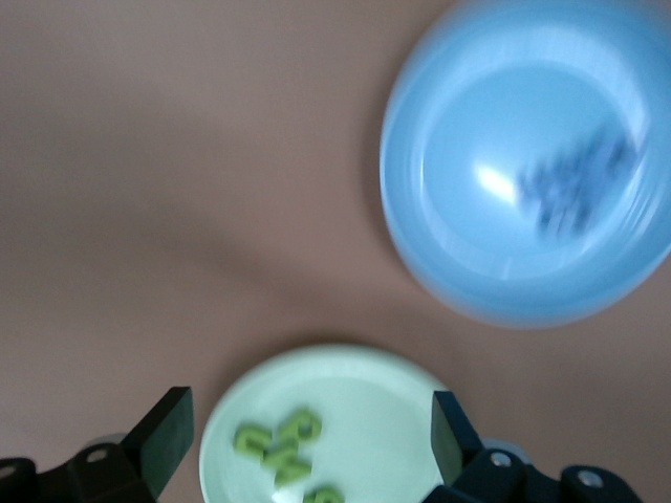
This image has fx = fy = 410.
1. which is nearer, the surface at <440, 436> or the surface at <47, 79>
The surface at <440, 436>.
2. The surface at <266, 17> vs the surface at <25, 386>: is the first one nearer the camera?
Yes.
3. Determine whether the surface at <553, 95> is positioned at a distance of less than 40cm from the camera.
Yes.
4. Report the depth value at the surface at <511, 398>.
27.9cm.
